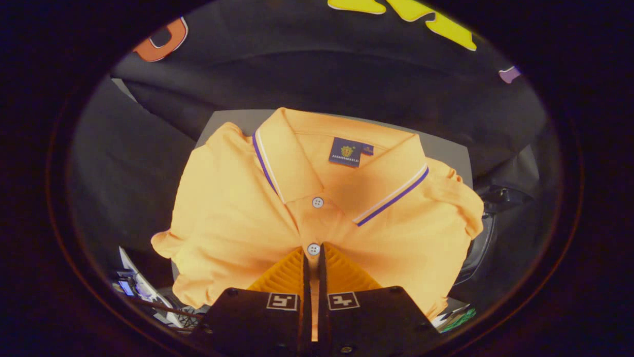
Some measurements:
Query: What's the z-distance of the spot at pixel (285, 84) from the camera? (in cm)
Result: 48.0 centimetres
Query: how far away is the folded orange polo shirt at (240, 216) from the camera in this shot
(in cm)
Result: 13.8 centimetres
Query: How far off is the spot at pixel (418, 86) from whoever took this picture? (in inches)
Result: 15.5 inches
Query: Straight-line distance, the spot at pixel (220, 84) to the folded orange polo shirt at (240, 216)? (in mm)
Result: 619 millimetres
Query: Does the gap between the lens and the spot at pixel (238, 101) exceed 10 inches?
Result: Yes
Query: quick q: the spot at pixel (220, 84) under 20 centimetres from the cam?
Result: No
